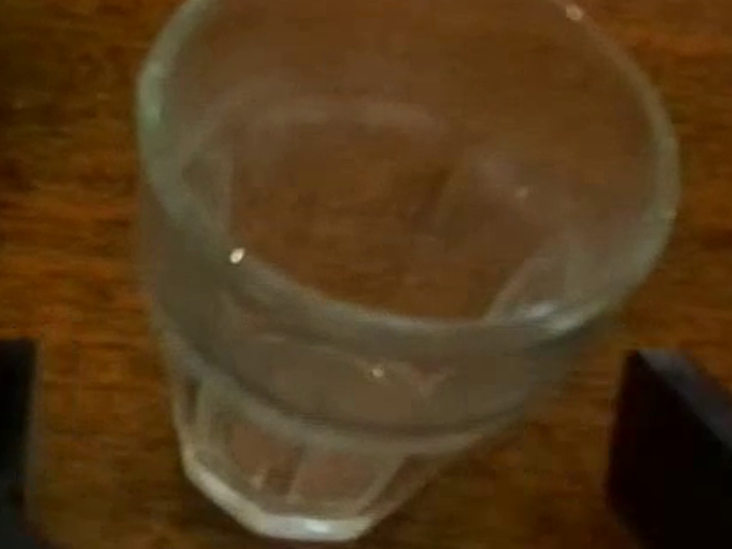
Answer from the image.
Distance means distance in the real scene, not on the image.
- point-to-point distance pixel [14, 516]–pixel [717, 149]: 5.6 in
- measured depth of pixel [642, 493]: 6.6 in
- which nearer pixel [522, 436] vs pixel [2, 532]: pixel [2, 532]
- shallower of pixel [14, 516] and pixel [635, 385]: pixel [14, 516]
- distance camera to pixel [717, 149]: 8.7 in
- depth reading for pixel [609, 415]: 7.4 in
